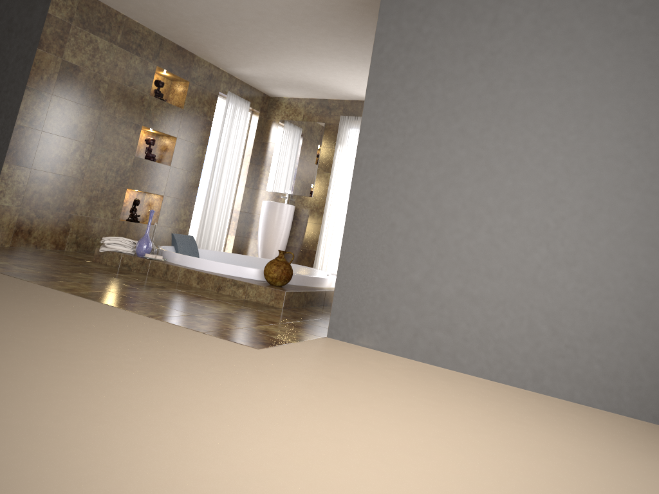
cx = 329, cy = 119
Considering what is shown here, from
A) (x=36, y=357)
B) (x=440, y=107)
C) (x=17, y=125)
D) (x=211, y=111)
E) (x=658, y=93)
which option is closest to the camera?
(x=36, y=357)

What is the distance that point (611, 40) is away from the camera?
2939 mm

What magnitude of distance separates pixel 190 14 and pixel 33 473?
4.91 metres

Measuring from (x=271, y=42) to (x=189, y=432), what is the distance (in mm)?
4882

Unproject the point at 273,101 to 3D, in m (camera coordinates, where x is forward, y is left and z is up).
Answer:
(8.51, 0.86, 0.27)

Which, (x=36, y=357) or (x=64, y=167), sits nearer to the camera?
(x=36, y=357)

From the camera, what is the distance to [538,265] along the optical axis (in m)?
2.81

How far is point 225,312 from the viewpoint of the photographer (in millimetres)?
3445

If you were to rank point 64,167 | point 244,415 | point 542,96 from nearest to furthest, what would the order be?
point 244,415, point 542,96, point 64,167

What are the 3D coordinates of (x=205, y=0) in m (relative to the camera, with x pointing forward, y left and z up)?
(5.20, 1.16, 1.11)

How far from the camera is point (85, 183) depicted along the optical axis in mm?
5647

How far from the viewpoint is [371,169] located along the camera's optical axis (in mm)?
3342

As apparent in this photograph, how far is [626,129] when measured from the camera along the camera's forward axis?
2796 millimetres

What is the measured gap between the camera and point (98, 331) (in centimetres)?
239

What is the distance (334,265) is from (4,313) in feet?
17.1

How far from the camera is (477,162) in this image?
3077 millimetres

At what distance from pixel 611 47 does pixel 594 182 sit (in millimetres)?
729

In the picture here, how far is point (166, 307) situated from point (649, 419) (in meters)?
2.52

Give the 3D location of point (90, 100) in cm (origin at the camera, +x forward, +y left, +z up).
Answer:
(564, 242, 19)

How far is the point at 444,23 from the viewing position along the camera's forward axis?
3384 millimetres

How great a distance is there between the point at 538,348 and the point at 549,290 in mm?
284

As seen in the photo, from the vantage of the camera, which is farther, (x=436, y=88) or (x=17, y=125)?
(x=17, y=125)

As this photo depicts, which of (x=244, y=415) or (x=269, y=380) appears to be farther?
(x=269, y=380)
